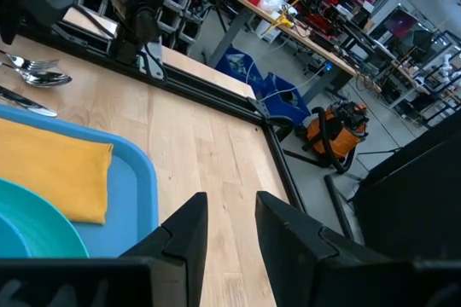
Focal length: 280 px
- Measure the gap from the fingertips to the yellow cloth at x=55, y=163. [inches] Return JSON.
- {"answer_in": 11.7}
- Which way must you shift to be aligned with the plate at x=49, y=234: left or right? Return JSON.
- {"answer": "left"}
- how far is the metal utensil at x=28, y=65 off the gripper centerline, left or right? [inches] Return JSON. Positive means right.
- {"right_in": -10.9}
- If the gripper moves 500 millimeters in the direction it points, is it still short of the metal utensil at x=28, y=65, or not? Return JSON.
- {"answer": false}
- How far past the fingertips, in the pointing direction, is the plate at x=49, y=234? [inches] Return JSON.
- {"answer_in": 5.1}
